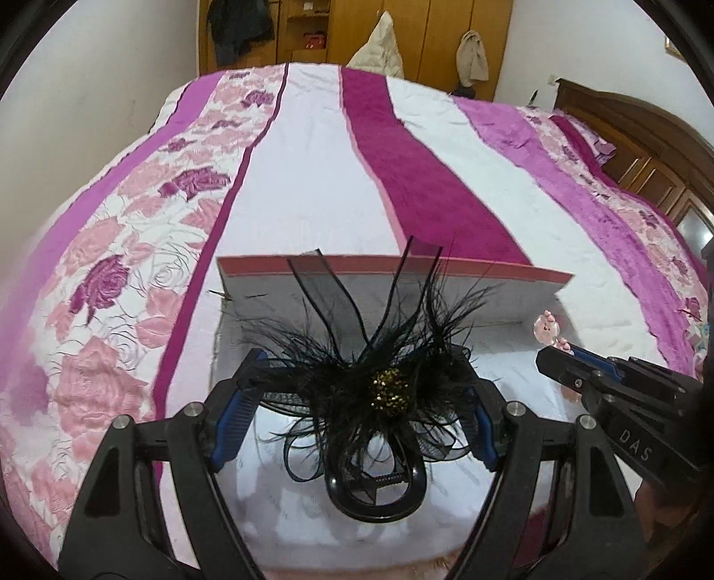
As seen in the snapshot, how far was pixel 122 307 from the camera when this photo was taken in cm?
18.9

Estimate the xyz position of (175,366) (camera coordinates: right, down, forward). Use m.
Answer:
(-0.135, 0.063, 0.171)

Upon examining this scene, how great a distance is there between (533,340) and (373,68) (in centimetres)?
229.4

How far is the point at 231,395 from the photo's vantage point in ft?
0.252

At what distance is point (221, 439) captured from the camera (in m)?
0.061

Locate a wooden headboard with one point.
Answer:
(633,130)

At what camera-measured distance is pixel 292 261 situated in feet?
0.487

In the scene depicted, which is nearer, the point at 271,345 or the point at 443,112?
the point at 271,345

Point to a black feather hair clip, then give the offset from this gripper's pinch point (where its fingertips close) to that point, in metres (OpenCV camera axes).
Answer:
(379, 393), offset (0.009, 0.000, -0.048)

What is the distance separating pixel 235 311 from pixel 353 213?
0.204m

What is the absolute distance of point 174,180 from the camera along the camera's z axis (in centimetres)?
35.2

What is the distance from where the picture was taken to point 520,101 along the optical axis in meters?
1.592

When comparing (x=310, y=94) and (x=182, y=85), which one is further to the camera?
(x=182, y=85)

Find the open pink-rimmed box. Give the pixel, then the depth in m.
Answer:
(393,265), 0.160 m

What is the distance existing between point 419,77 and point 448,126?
1715mm

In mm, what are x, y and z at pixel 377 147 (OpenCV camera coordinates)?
(52, -284, 519)

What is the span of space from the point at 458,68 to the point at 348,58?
0.959 meters

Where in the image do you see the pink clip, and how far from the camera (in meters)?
(547, 329), 0.148 meters

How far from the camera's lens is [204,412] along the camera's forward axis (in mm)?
66

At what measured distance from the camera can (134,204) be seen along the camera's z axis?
1.001 ft

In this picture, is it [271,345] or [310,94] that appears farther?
[310,94]
